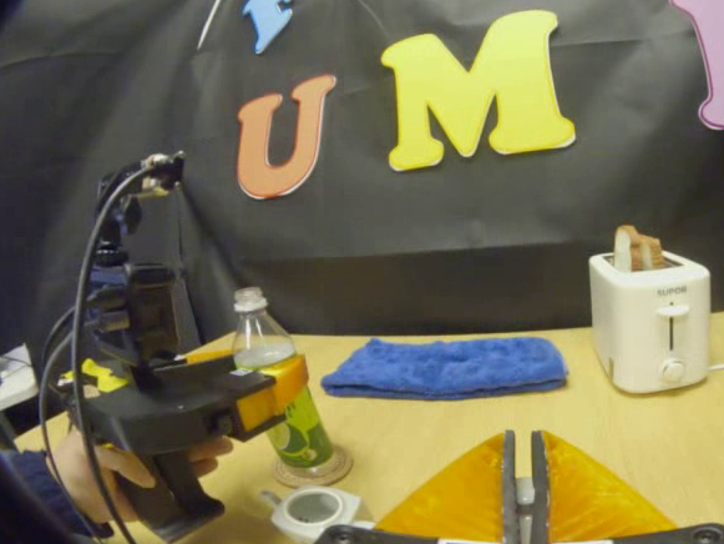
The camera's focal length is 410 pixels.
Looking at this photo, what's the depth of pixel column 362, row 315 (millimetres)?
974 millimetres.
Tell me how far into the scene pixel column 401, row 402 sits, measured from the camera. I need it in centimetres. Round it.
55 centimetres.
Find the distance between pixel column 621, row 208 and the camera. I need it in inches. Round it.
24 inches.
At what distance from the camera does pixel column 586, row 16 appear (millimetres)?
559 millimetres.
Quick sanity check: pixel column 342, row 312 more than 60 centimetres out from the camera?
Yes.
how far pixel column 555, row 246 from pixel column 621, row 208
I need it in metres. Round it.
0.15 metres.
